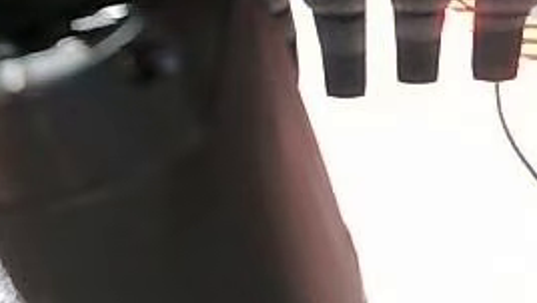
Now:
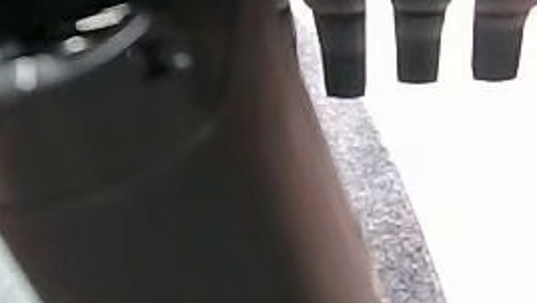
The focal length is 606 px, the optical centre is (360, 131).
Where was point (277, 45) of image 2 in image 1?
on the gripper
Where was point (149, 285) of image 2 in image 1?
on the gripper
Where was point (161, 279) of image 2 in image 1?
on the gripper
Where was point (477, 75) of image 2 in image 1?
on the gripper
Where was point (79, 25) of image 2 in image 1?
on the gripper
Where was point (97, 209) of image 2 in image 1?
on the gripper
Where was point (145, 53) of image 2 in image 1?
on the gripper
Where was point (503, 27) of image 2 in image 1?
on the gripper
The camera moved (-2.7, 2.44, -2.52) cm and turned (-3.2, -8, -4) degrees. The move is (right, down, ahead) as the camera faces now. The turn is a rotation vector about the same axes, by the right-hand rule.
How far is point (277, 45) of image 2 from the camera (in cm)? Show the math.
In image 1: it moves with the camera, so can't triangulate
Depth by eye ≈ 6.2 cm
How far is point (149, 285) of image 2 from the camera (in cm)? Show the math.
In image 1: it moves with the camera, so can't triangulate
Depth by eye ≈ 5.7 cm
